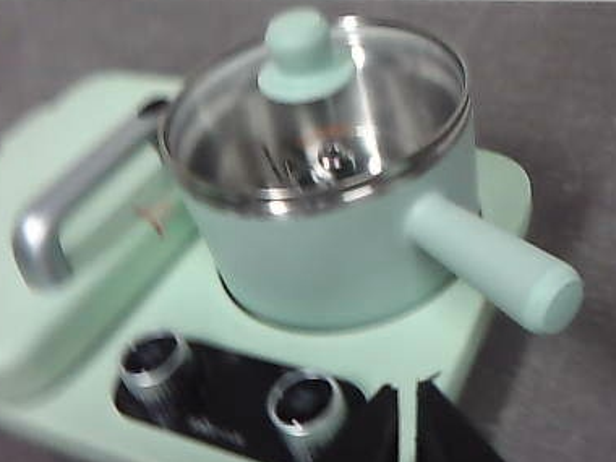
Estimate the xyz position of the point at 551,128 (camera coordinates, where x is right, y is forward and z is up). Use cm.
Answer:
(18.9, 55.2, 8.0)

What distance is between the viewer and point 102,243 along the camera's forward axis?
1.355 ft

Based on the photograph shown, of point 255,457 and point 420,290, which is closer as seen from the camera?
point 255,457

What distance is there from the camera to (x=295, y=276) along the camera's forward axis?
0.352m

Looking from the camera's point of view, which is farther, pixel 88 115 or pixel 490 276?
pixel 88 115

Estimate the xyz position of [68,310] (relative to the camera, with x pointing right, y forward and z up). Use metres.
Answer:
(-0.119, 0.388, -0.040)

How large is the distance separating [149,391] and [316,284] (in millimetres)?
92

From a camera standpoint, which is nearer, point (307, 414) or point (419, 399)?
point (419, 399)

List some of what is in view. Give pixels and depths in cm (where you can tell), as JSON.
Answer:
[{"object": "lid", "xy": [318, 114]}, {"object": "small steamer", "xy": [334, 253], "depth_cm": 33.8}]

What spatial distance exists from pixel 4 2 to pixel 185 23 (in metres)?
0.315

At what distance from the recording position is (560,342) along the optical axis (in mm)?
403

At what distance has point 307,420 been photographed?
1.041 feet

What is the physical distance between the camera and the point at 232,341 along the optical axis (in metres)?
0.388

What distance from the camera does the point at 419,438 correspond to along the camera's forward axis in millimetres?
108

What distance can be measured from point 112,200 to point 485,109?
313 mm

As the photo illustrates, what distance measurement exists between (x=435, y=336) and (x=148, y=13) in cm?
66.4

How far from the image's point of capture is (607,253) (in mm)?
443

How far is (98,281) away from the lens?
400 mm
